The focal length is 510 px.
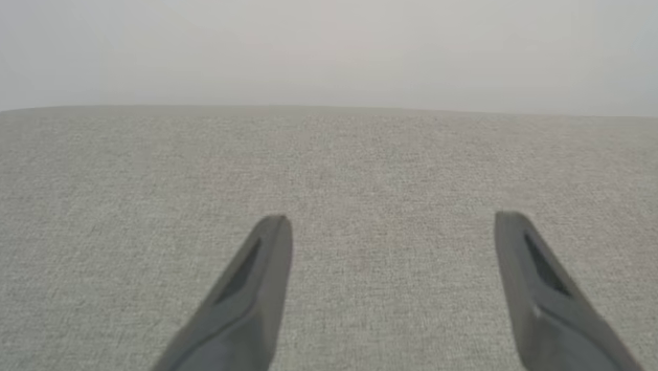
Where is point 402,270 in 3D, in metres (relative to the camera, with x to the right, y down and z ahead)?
(0.038, 0.044, 0.267)

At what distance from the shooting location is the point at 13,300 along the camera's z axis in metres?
0.269

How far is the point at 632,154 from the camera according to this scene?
0.360m

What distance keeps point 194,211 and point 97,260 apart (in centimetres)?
5.5

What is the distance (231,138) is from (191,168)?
0.042m

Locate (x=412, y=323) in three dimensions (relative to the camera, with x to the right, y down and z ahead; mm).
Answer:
(39, 64, 241)

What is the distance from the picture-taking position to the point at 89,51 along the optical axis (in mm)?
578

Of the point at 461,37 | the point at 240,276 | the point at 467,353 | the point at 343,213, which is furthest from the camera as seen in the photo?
the point at 461,37

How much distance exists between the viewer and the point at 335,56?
0.579m

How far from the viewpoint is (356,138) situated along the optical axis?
1.248ft

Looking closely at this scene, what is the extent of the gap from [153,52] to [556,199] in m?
0.454

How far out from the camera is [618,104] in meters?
0.616

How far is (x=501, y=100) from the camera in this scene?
60.9cm

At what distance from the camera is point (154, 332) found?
0.809 ft

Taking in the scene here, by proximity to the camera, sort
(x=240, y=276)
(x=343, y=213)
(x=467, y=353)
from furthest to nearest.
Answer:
1. (x=343, y=213)
2. (x=467, y=353)
3. (x=240, y=276)

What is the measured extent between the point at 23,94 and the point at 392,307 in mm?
536

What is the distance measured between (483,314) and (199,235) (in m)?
0.158

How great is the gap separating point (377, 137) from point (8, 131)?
279 millimetres

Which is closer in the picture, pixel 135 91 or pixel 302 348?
pixel 302 348

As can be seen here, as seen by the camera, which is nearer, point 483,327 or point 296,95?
point 483,327

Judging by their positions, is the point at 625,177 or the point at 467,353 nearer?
the point at 467,353

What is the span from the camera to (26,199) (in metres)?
0.339

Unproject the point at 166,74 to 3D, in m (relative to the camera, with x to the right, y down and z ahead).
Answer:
(-0.179, -0.124, 0.593)
